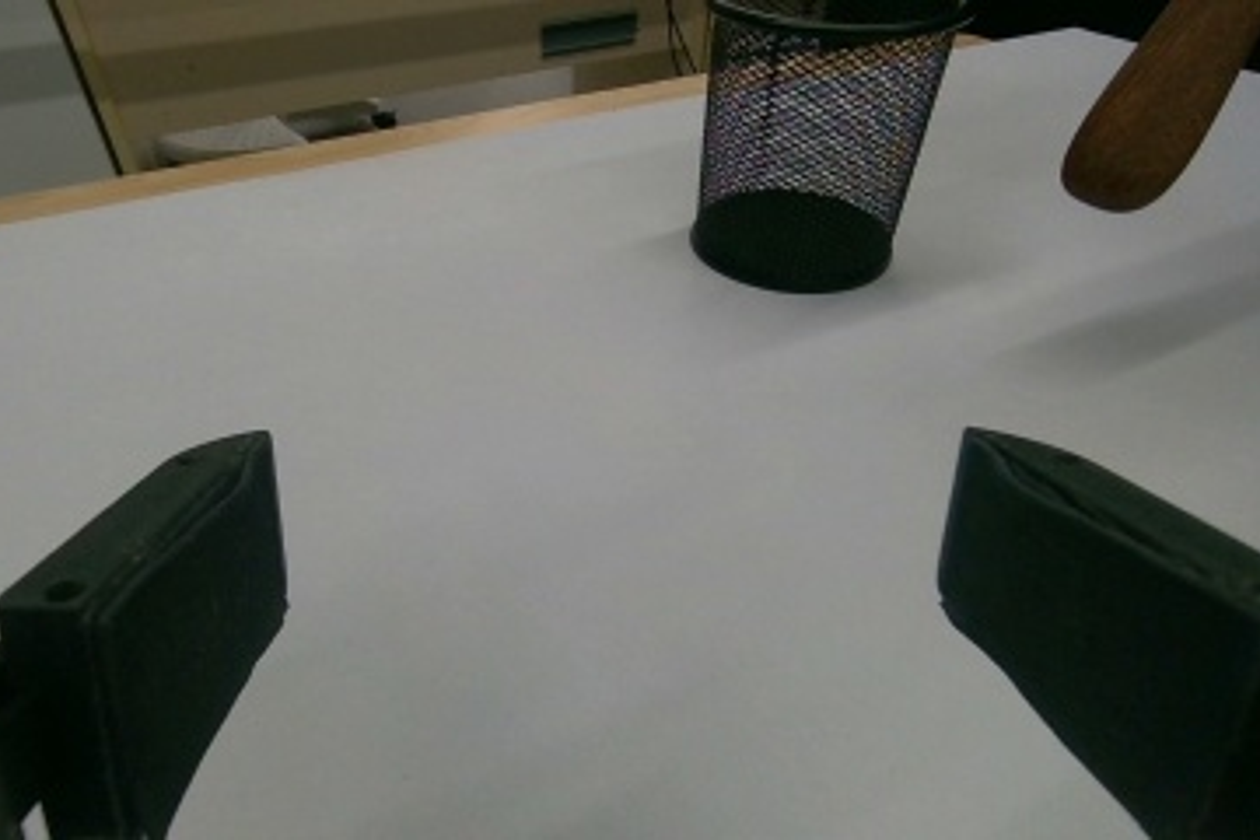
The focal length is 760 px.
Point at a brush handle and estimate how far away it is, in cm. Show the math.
Location: (1153, 113)
Edges: (1124, 67), (1208, 123)
Size in the image = sqrt((1208 - 1124)^2 + (123 - 67)^2) = 101 px
Physical size: about 2.8 cm
Depth = focal length * physical size / size in the image = 760 * 2.8 / 101 = 21.1 cm
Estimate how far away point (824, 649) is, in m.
0.176
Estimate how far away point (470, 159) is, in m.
0.407
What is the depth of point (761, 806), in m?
0.150
